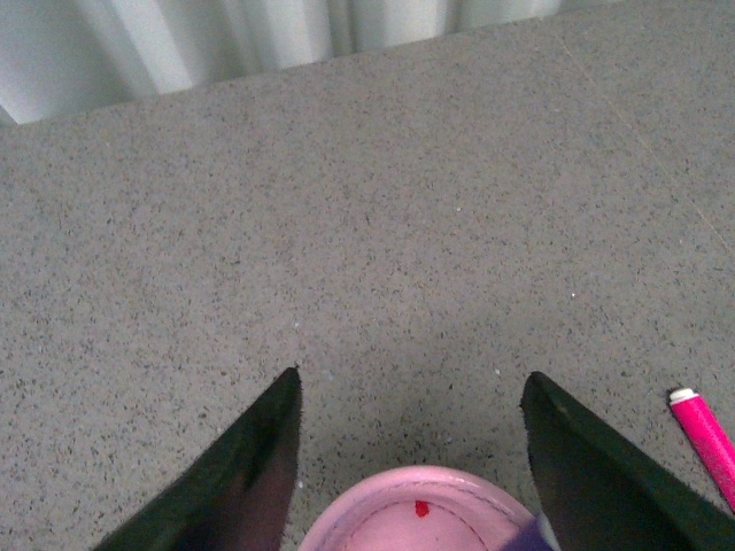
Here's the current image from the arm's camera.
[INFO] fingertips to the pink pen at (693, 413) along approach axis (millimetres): 91
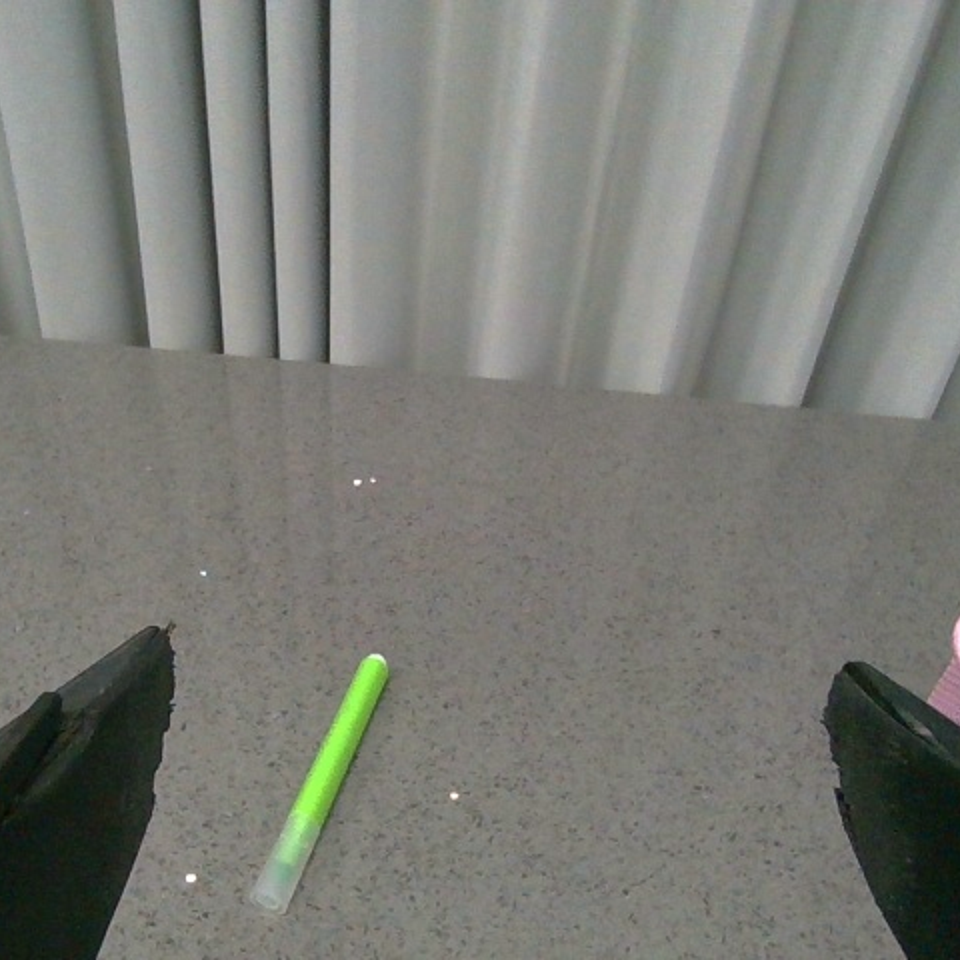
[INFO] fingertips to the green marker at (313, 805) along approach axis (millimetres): 148
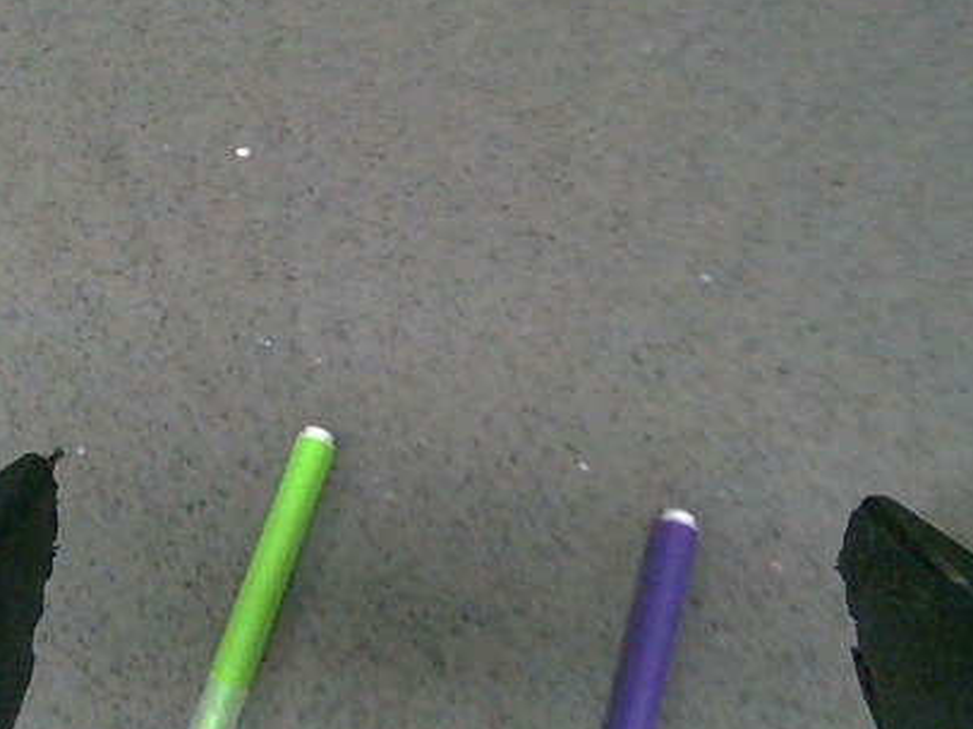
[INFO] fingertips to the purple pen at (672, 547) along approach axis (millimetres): 180
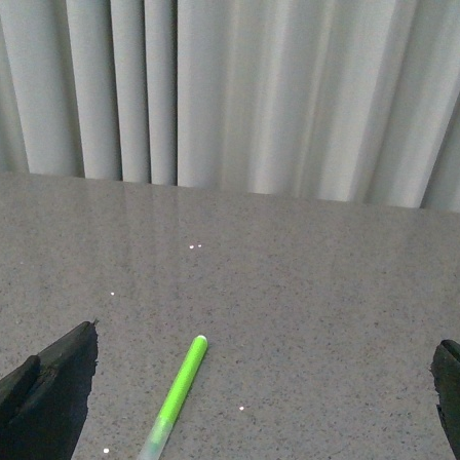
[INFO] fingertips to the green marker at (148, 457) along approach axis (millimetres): 112
